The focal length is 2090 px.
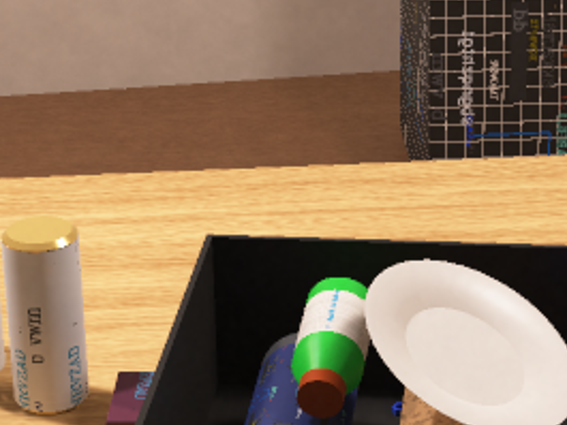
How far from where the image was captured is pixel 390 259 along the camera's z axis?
1453 mm

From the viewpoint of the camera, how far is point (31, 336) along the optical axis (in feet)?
4.767

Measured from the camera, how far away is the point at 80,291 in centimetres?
146.0

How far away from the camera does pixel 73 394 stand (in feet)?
4.851

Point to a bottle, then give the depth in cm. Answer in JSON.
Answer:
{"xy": [330, 347], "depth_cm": 133.1}

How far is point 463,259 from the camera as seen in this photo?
4.743 feet

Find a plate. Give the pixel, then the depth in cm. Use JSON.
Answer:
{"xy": [471, 347], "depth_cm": 134.3}
